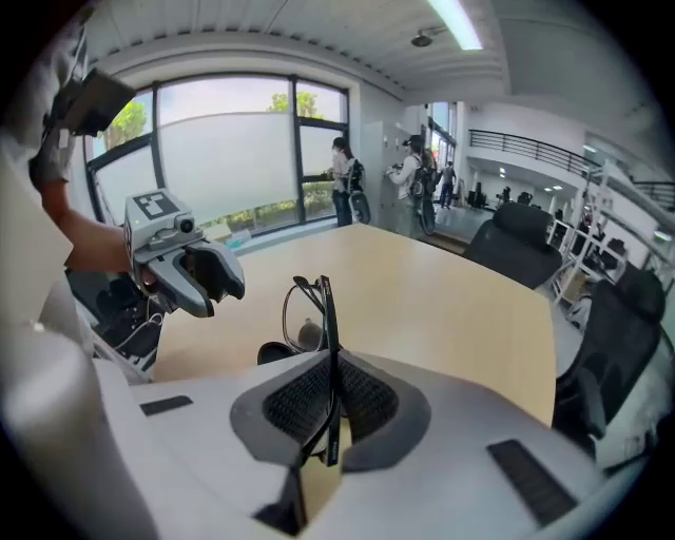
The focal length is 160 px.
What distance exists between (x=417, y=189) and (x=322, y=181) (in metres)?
1.423

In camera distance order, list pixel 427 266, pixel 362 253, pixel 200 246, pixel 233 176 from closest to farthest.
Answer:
1. pixel 200 246
2. pixel 427 266
3. pixel 362 253
4. pixel 233 176

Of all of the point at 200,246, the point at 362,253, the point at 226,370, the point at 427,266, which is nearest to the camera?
the point at 200,246

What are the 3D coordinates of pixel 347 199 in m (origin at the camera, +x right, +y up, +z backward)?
(0.161, 1.029, -2.099)

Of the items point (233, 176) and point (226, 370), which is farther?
point (233, 176)

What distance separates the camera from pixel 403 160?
207.1 cm

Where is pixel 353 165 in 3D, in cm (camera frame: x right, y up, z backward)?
(23.0, 139.5, -181.0)

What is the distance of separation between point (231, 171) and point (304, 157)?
3.308 ft

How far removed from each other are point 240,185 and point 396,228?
2512 mm

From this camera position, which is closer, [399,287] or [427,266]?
[399,287]

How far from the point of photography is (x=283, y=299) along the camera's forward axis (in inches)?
15.75

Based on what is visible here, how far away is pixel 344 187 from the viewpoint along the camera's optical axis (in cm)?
199.4

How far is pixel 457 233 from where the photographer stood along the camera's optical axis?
7.992 feet

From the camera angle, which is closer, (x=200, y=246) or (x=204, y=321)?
(x=200, y=246)

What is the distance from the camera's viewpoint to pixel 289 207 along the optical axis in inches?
87.91

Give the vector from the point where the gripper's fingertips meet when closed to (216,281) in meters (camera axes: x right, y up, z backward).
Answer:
(-0.156, 0.043, -0.082)

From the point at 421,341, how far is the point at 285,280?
390 millimetres

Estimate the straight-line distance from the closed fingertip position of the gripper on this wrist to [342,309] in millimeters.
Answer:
260

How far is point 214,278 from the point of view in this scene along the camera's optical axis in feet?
0.617

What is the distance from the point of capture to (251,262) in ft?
1.897

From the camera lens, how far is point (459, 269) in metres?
0.471

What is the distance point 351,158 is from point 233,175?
59.05 inches

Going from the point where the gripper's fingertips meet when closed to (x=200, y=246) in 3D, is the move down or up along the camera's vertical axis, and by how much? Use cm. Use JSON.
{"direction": "up", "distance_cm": 8.9}

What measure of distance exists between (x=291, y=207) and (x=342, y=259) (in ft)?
6.740

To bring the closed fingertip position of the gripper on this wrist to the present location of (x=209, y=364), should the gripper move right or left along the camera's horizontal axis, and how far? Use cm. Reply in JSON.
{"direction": "left", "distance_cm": 24.3}

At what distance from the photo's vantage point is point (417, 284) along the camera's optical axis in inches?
16.69

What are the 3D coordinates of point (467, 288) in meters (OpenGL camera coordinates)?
(0.386, -0.043, -0.390)
